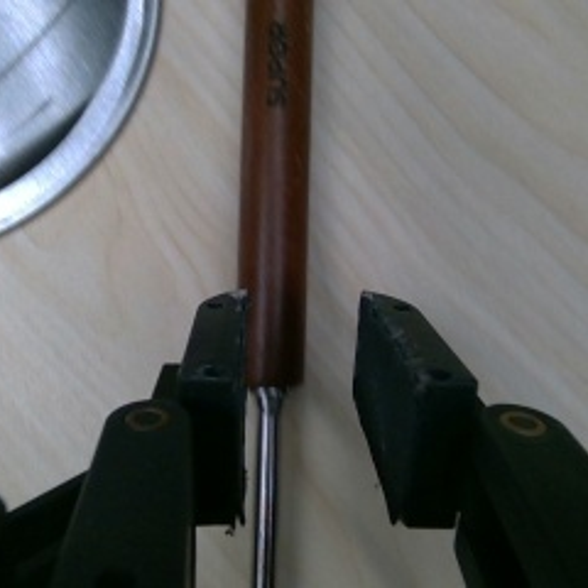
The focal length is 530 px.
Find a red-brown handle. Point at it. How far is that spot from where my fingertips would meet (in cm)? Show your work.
Where the fingertips would meet: at (291, 324), depth ≈ 11.2 cm
Red-brown handle: at (278, 69), depth ≈ 13.6 cm
Ahead = object depth − fingertip depth = 13.6 − 11.2 = 2.4 cm
Right of the fingertips ≈ -0.1 cm
Down from the fingertips ≈ -6.4 cm
Total distance = √(ahead² + right² + down²) = √(2.4² + (-0.1)² + (-6.4)²) = 6.8 cm
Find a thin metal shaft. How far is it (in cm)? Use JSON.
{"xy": [270, 395], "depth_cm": 11.7}
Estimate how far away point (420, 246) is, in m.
0.142
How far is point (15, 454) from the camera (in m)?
0.141
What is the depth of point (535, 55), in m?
0.145
